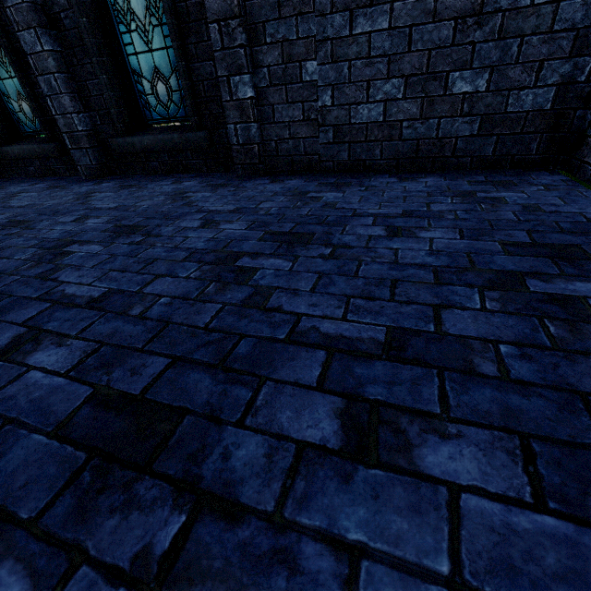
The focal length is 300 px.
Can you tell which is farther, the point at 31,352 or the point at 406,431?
the point at 31,352

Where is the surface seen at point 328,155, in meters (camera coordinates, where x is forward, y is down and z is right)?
(3.67, -1.74, 0.41)

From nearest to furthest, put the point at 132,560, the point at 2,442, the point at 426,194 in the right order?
1. the point at 132,560
2. the point at 2,442
3. the point at 426,194

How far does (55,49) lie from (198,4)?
234cm

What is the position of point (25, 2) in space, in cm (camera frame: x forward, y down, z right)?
(379, -376, -347)

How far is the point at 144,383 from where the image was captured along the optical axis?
1.05 meters

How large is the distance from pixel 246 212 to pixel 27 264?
163 centimetres

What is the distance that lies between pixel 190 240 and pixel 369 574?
2.08 m

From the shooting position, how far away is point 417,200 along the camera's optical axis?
99.0 inches

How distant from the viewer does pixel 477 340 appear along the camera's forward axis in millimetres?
1086

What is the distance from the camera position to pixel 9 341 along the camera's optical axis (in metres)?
1.33

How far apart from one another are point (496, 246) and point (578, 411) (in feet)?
3.69

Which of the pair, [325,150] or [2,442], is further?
[325,150]

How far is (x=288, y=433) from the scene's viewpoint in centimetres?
84

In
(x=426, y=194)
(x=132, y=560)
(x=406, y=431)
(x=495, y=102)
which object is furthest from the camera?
(x=495, y=102)

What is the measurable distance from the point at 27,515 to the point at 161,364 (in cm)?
51

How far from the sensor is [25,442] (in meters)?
0.89

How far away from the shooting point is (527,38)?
2613mm

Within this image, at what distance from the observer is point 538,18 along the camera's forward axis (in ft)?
8.30

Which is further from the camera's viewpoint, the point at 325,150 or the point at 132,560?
the point at 325,150

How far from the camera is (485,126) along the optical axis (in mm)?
3031

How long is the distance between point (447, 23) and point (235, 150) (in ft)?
8.44

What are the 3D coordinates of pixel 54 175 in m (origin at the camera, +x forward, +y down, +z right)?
(5.63, -2.28, -4.60)
